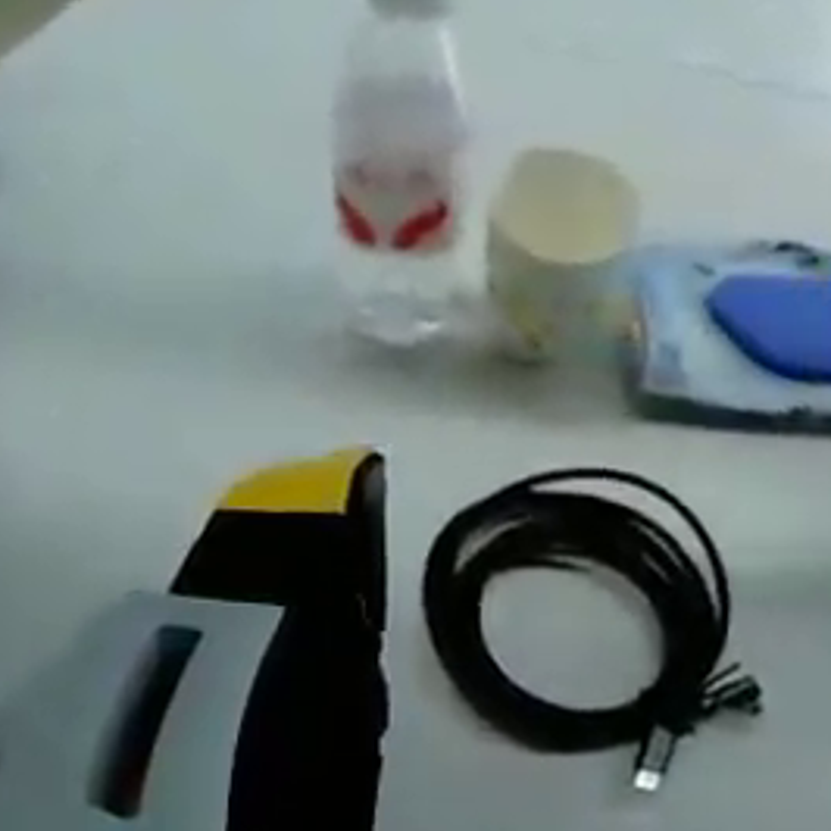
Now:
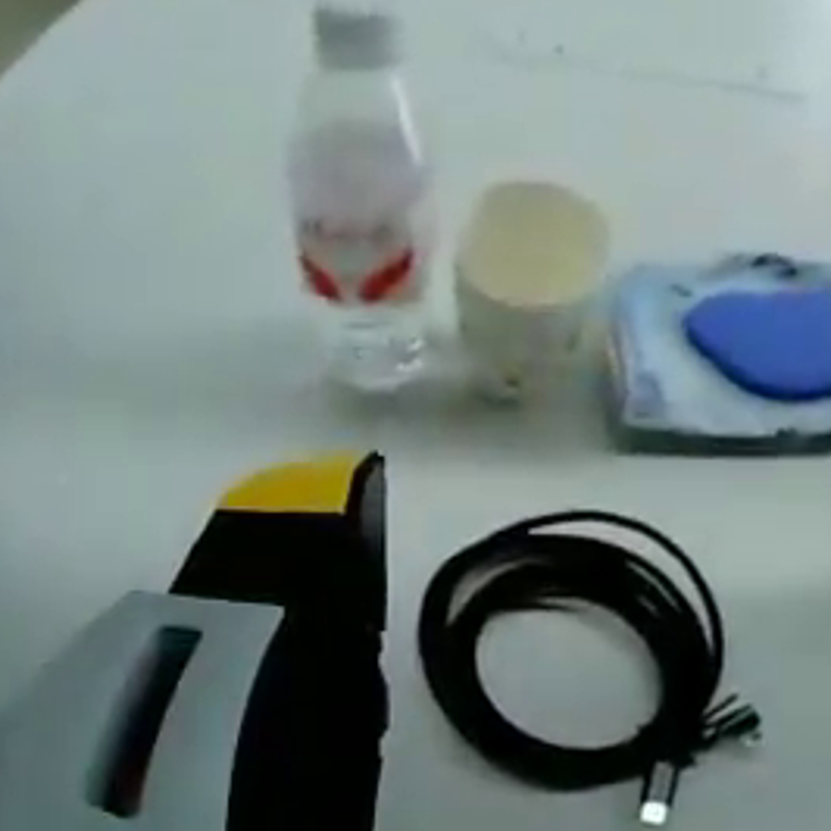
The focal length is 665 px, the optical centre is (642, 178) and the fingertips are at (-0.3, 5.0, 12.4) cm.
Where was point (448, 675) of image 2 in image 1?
[451, 629]
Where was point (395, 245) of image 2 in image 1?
[431, 195]
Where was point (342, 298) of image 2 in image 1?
[375, 244]
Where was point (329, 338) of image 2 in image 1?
[356, 292]
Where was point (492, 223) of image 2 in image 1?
[525, 184]
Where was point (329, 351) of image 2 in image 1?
[354, 304]
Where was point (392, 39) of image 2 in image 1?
out of view
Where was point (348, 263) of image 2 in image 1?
[384, 209]
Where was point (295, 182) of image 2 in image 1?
[339, 123]
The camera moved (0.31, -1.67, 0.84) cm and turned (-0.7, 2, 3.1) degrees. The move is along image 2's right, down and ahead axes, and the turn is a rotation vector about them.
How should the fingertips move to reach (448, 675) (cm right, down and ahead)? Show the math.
In image 1: (451, 629)
Lens distortion: too large to triangulate
Depth by eye ≈ 17.7 cm
Right of the camera ≈ -6.8 cm
Down from the camera ≈ 17.3 cm
From the fingertips = (right, down, depth) − fingertips = (-6.8, 17.3, 17.7) − (-0.3, 5.0, 12.4) = (-6.5, 12.3, 5.3) cm
Between the fingers? no
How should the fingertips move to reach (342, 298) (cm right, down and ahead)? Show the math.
In image 1: (375, 244)
Lens distortion: too large to triangulate
Depth by eye ≈ 23.2 cm
Right of the camera ≈ -11.5 cm
Down from the camera ≈ 4.6 cm
From the fingertips = (right, down, depth) − fingertips = (-11.5, 4.6, 23.2) − (-0.3, 5.0, 12.4) = (-11.2, -0.4, 10.8) cm
Between the fingers? no
